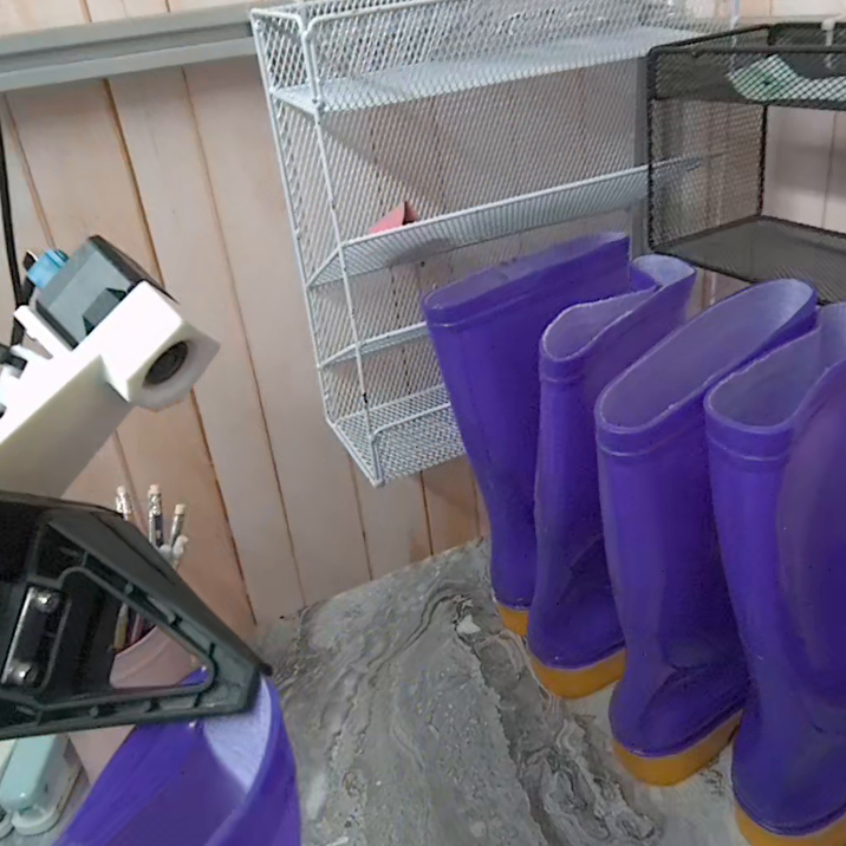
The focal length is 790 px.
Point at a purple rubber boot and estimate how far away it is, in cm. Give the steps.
Pixel: (679, 697)
Edge pixels: (633, 776), (717, 303)
Span in pixels = √((717 − 633)² + (776 − 303)²) = 480 px
Actual span ≈ 28.2 cm
Distance from the camera = focal length × actual span / span in pixels = 790 × 28.2 / 480 = 46.4 cm
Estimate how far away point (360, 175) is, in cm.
62.9
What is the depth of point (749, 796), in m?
0.456
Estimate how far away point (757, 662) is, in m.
0.401
